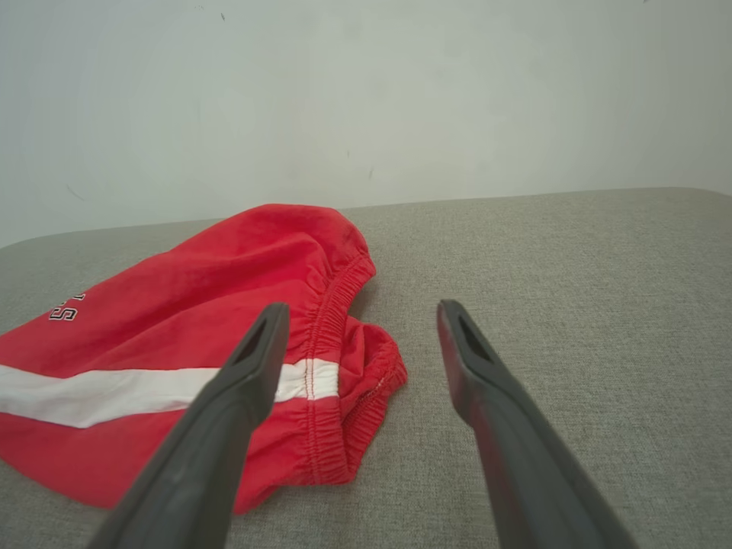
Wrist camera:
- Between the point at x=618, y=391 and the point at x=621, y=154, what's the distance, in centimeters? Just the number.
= 48.3
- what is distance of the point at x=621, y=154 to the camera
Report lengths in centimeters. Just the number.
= 53.4
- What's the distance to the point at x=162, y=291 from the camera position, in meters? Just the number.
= 0.242
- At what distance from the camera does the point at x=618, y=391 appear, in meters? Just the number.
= 0.192
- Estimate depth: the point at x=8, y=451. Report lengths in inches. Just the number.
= 8.3
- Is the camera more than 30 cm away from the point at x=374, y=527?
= No
